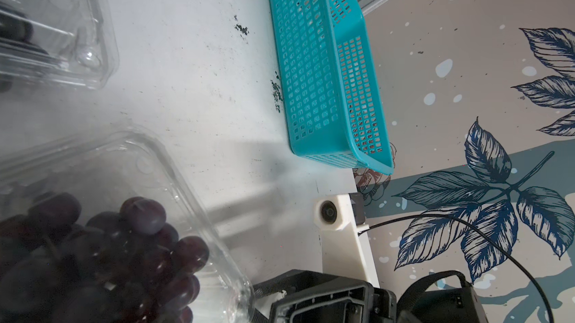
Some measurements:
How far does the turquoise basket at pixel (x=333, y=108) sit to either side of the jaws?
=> right by 6.4cm
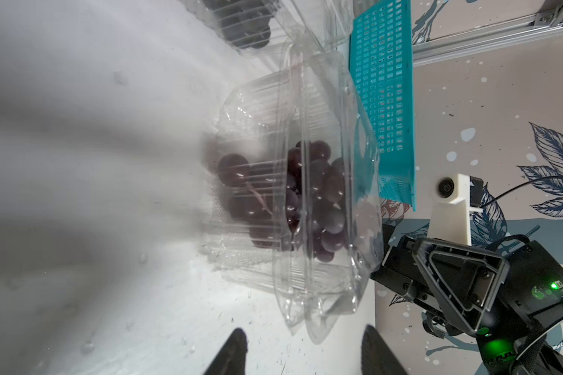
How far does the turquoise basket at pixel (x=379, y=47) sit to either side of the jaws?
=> right by 12.9cm
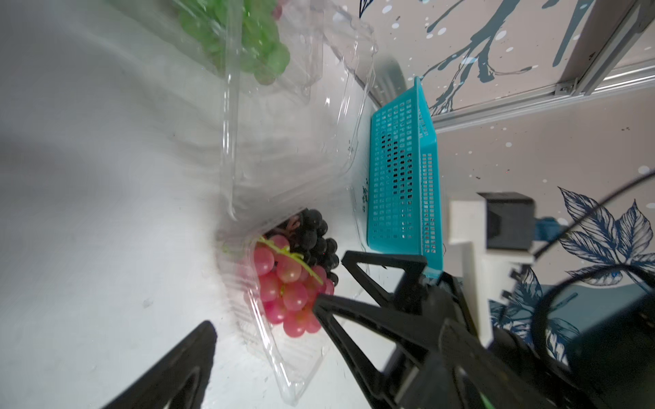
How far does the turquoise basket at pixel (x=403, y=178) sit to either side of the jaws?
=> right by 13.8cm
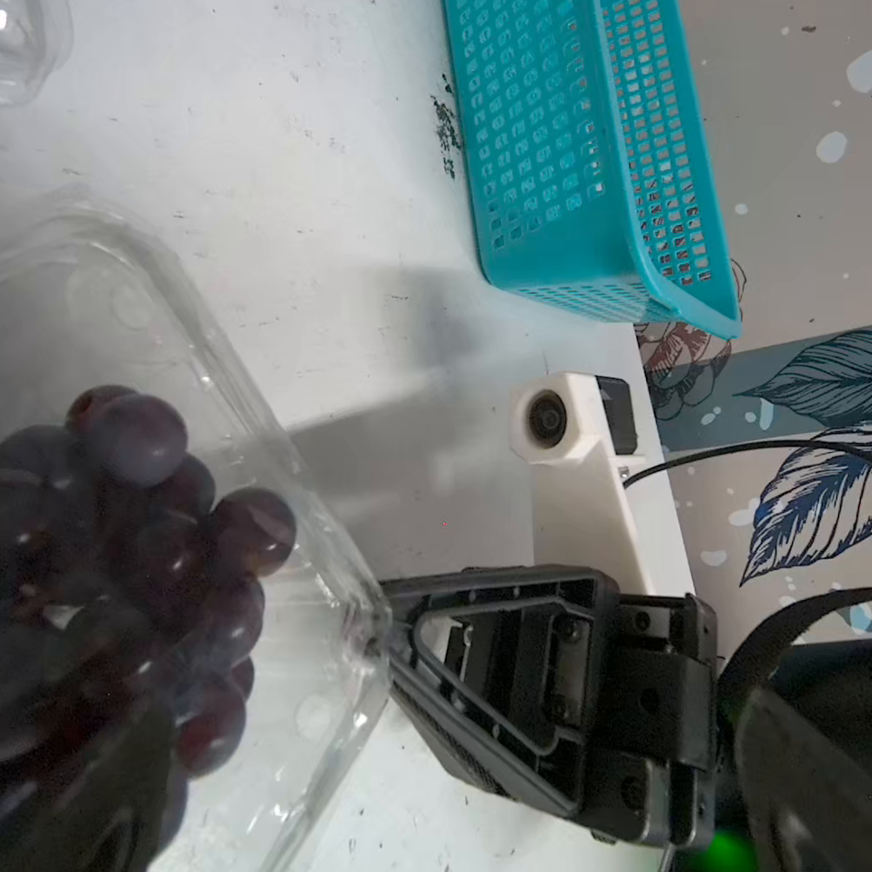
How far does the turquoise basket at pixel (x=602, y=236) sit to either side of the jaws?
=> right by 7.5cm
